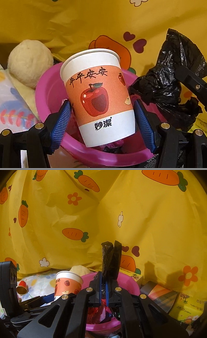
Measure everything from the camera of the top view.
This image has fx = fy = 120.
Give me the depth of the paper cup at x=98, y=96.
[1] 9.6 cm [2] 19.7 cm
1
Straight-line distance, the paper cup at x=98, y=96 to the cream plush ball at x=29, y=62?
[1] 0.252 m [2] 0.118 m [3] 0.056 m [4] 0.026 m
1
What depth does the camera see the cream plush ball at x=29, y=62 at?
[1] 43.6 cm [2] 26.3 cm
2
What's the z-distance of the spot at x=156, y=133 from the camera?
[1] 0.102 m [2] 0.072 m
2
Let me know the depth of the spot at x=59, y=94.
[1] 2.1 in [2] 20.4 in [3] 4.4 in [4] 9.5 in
4
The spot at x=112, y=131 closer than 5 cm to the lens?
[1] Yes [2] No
2
